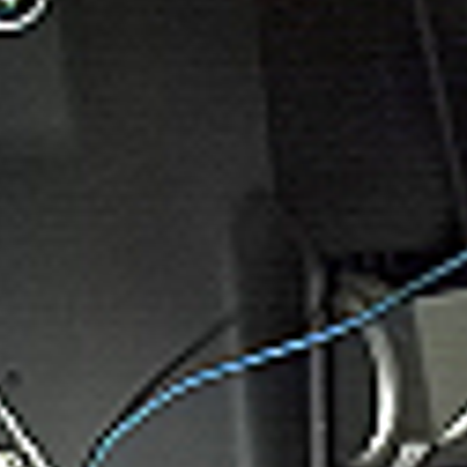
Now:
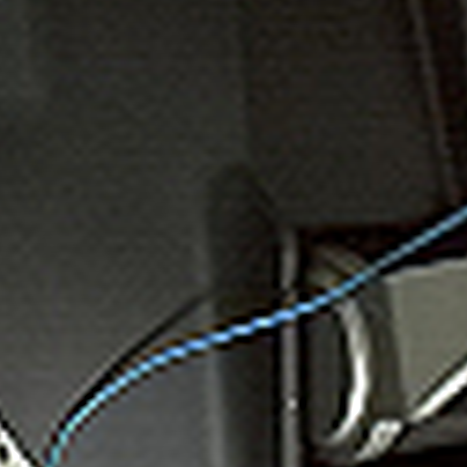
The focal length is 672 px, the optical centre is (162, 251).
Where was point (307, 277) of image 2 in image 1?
[331, 300]
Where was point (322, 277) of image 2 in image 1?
[344, 300]
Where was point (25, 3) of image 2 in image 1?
[59, 40]
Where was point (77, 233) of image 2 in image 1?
[109, 261]
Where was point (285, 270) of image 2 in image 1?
[312, 294]
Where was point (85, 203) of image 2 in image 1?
[116, 232]
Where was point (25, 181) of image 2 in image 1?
[59, 210]
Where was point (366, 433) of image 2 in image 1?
[395, 455]
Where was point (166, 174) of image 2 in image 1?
[194, 203]
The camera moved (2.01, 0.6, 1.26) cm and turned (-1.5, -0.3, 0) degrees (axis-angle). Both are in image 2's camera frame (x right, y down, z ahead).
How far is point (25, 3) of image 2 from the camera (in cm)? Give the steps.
Same point in image 1: (59, 40)
Lens distortion: small
With the camera's turn undone = (59, 40) rotated by (1.5, 0.3, 0) degrees = (62, 21)
Shift in x = 62 − 25 = 37 px
Pixels from centre = 62 − 162 = -100 px
Depth = (focal length × move right − pixels from centre × move ahead) ÷ shift = (672 × 2.01 − (-100) × 1.26) ÷ 37 = (1350.72 − (-126)) ÷ 37 = 1476.72 ÷ 37 = 39.9 cm
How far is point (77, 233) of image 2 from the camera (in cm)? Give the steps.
Same point in image 1: (109, 261)
Lens distortion: small
With the camera's turn undone = (109, 261) rotated by (1.5, 0.3, 0) degrees = (113, 243)
Shift in x = 113 − 77 = 36 px
Pixels from centre = 113 − 162 = -49 px
Depth = (focal length × move right − pixels from centre × move ahead) ÷ shift = (672 × 2.01 − (-49) × 1.26) ÷ 36 = (1350.72 − (-61.74)) ÷ 36 = 1412.46 ÷ 36 = 39.2 cm
